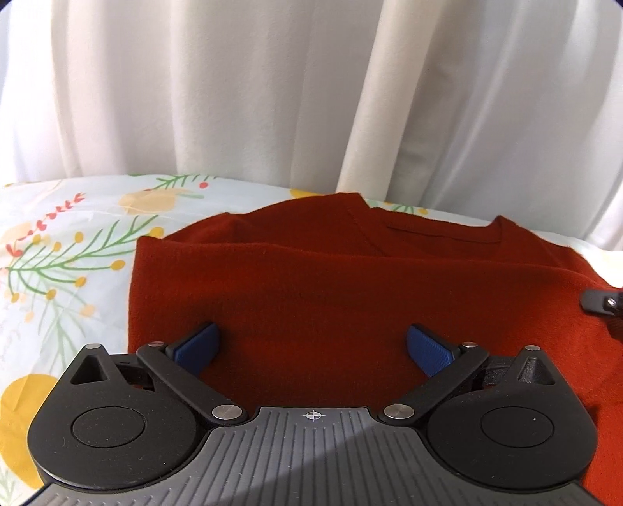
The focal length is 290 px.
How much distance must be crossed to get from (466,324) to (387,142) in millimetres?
193

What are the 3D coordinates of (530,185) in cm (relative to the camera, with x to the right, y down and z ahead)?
(30.4, -10.7, 32.4)

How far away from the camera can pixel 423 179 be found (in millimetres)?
334

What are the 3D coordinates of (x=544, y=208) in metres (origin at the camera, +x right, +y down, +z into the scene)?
(0.352, -0.081, 0.344)

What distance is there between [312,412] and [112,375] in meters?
0.060

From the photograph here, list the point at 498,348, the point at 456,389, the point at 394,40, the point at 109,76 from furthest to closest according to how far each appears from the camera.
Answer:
the point at 109,76 > the point at 394,40 > the point at 498,348 > the point at 456,389

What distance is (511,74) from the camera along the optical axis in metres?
0.228

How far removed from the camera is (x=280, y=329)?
0.462ft

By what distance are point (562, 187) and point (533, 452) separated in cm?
45.5

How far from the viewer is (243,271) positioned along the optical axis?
0.149 m

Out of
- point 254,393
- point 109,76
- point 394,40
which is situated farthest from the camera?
point 109,76

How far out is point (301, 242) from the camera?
21.4 cm

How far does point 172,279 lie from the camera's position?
0.477ft

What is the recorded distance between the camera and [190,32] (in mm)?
202

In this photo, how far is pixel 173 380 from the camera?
0.232ft

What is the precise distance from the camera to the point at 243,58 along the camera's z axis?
23.1cm

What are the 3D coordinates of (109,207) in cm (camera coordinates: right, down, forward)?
(-20.2, -5.2, 23.1)

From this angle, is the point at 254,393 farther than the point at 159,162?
No

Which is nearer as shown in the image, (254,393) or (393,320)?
(254,393)

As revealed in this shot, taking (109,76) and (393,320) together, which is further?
(109,76)

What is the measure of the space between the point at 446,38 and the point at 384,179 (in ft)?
0.581

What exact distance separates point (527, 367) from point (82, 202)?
1.231 feet

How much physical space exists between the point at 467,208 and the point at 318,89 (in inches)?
9.73
